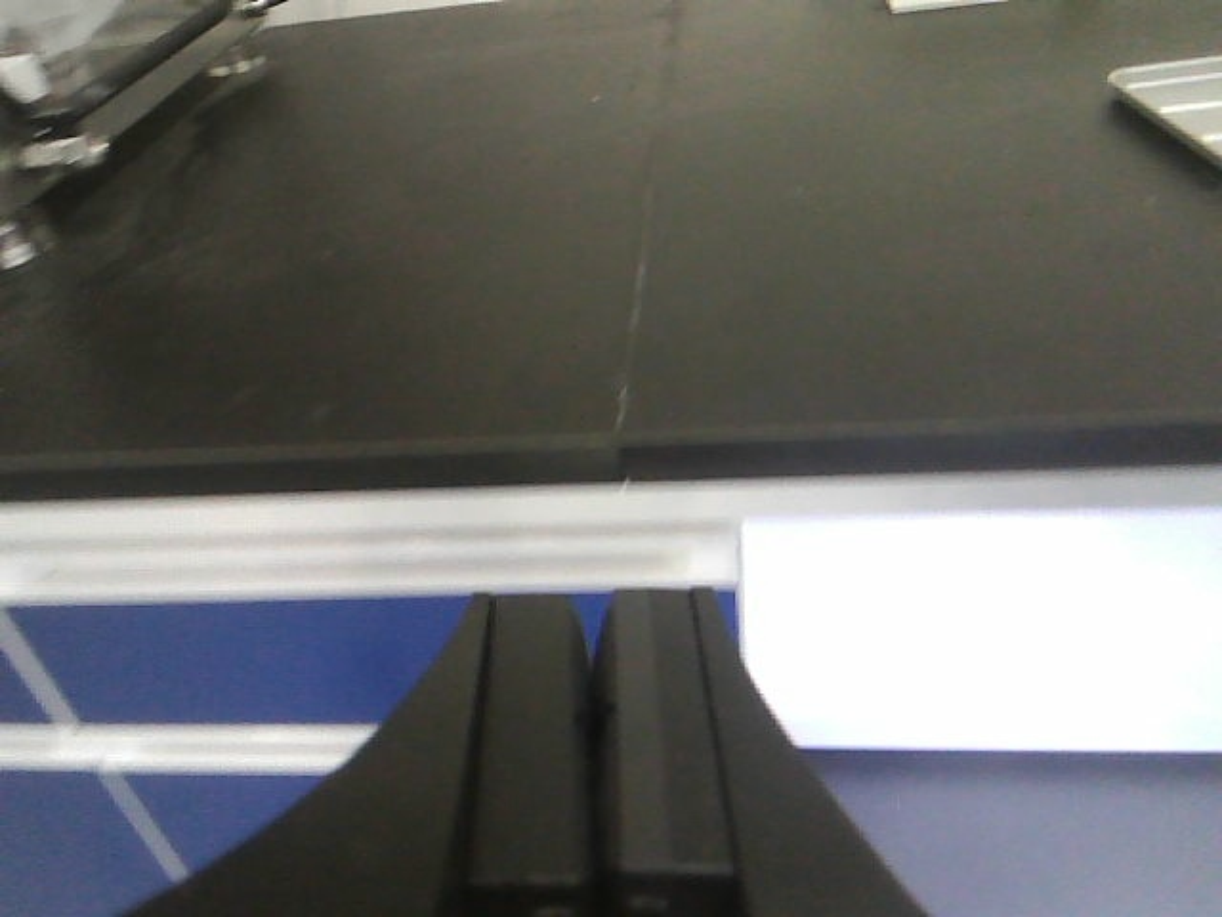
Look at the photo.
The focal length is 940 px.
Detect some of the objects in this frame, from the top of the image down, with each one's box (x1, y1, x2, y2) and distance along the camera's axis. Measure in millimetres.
silver metal tray: [1109, 55, 1222, 166], 546 mm
black metal device: [132, 590, 924, 917], 85 mm

